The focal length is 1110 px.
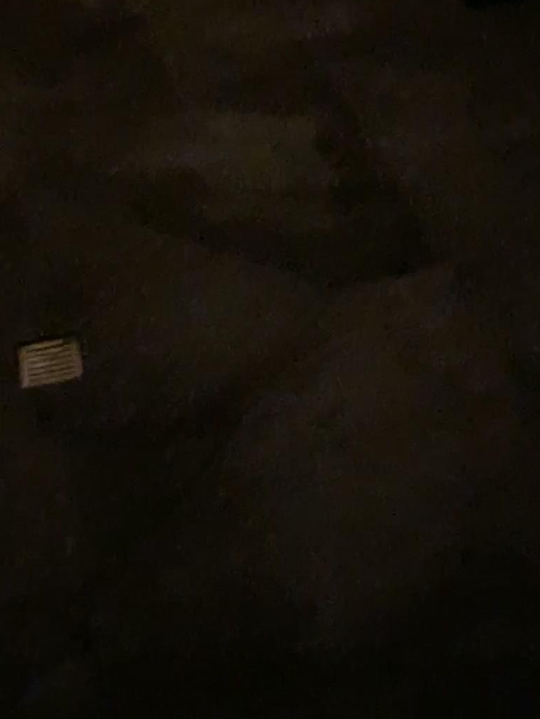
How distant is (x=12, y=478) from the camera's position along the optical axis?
2348 millimetres

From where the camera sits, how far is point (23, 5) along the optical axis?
377 cm

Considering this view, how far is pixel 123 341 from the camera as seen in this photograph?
8.54 ft

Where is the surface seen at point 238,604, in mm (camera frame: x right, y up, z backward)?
(-58, -454, -2110)

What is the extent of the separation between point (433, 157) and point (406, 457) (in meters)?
1.05

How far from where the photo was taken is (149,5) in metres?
3.72

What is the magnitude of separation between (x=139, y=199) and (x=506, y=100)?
113cm

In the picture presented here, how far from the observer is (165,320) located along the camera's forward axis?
8.68ft

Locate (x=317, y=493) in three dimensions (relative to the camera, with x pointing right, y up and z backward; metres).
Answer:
(0.10, -0.27, -2.28)

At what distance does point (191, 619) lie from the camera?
2.09 metres

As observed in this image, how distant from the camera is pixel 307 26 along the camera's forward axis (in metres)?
3.56

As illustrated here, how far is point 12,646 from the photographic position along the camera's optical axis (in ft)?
6.81

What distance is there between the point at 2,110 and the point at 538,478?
1978mm

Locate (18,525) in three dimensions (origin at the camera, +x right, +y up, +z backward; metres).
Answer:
(-0.50, -0.33, -2.27)

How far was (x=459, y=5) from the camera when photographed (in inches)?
141

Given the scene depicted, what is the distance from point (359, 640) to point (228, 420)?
59 cm
